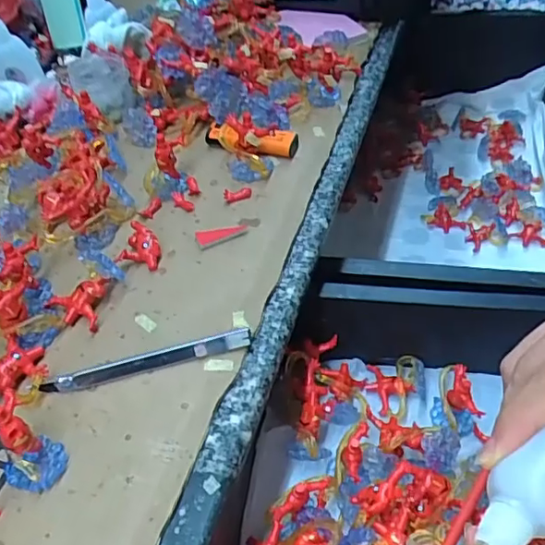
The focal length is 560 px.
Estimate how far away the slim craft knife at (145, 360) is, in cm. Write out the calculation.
Edges: (41, 392), (251, 336)
Actual size parallel to the image plane ≈ 14.0 cm
Size in pixels = √((251 − 41)² + (392 − 336)²) = 217 px
Distance from the camera = focal length × actual size / size in pixels = 560 × 14.0 / 217 = 36.1 cm
